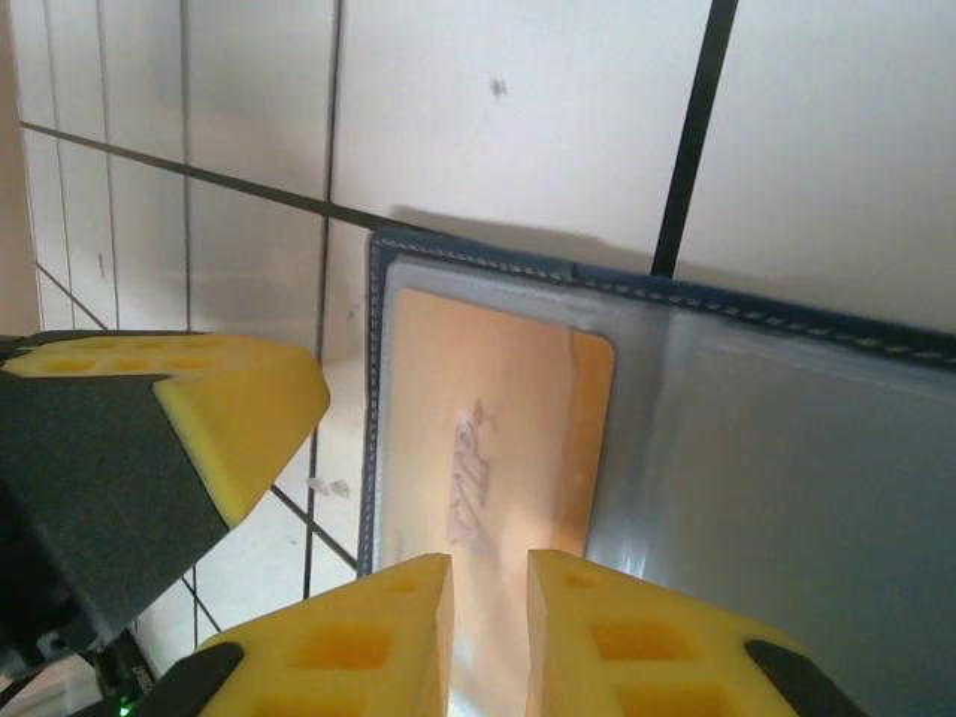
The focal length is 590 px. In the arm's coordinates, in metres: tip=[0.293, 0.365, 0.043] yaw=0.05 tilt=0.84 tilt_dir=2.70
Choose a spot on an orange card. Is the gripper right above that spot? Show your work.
Orange card: pixel (493, 433)
Where the gripper would land: (570, 543)
Error right in the image ≈ -0.018 m
Error up in the image ≈ 0.018 m
Image right, in the arm's axes = (cos(yaw), sin(yaw)) = (cos(0.05), sin(0.05)) = (0.999, 0.050)
Image up, in the arm's axes = (-sin(yaw), cos(yaw)) = (-0.050, 0.999)
Move = error right × image right + error up × image up = -0.018 × (0.999, 0.050) + 0.018 × (-0.050, 0.999) = (-0.019, 0.017) m
Goal = tip + move = (0.293, 0.365) + (-0.019, 0.017) = (0.274, 0.382) m
Distance to move = √((-0.019)² + 0.017²) = 0.025 m
Lined up (within 0.02 m)? 0.025 ≥ 0.02, so no
